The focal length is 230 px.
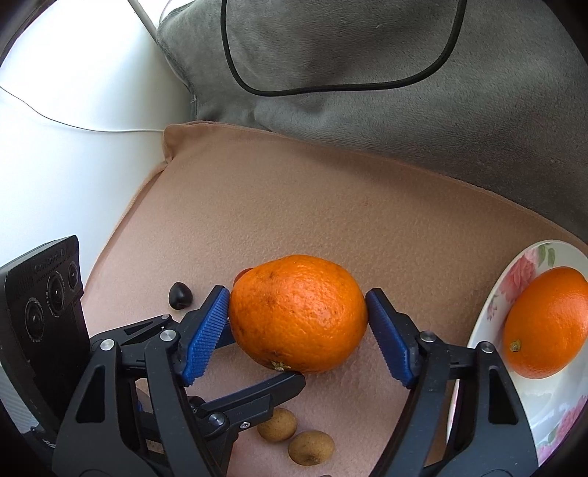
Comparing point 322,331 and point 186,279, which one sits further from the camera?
point 186,279

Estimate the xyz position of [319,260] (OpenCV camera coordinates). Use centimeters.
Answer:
(1.2, 1.4, 10.8)

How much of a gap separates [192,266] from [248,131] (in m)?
0.166

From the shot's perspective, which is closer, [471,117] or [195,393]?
[471,117]

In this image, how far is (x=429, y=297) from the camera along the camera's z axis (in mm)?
124

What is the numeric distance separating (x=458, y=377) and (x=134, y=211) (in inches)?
15.37

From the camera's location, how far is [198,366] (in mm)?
67

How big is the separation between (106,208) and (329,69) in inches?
13.42

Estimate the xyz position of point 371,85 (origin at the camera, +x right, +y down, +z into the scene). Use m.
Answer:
(0.038, -0.073, 0.091)

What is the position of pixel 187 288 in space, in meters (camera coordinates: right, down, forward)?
(-0.095, 0.050, 0.179)

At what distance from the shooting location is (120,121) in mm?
217

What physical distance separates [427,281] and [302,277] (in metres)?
0.091

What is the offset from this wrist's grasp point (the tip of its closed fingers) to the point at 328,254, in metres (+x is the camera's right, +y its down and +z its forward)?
(0.023, -0.020, 0.033)

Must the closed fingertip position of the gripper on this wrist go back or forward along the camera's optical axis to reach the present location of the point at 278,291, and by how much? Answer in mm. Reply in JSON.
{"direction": "back", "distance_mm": 37}

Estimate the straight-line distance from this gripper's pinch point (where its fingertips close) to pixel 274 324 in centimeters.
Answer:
4.3

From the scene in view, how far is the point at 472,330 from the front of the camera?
102 millimetres

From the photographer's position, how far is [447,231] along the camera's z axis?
5.37 inches

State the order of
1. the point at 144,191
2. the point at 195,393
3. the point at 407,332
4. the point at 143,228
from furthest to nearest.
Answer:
the point at 144,191 > the point at 143,228 > the point at 195,393 > the point at 407,332

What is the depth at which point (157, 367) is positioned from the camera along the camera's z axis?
0.172 feet

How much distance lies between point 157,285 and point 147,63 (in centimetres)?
30.3

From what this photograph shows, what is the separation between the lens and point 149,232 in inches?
9.65

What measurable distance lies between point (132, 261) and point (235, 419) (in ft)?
0.808

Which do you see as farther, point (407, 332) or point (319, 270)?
point (319, 270)

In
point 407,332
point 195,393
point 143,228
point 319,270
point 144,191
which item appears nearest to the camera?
point 407,332

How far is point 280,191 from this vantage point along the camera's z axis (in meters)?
0.203

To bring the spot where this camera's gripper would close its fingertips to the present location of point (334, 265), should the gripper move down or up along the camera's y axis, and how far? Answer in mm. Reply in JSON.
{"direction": "up", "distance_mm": 20}

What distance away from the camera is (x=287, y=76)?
0.152 meters
